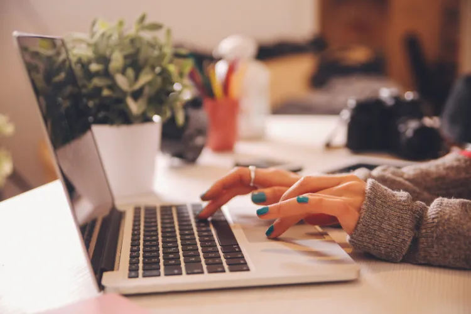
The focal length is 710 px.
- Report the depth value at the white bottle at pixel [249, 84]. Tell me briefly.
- Maybe 1224 millimeters.
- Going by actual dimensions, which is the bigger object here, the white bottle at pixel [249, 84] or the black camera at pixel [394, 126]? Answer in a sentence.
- The white bottle is bigger.
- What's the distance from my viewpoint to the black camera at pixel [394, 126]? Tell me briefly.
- Looks like 1079 millimeters.
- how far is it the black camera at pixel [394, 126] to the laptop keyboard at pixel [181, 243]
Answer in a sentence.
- It's about 502 millimeters.
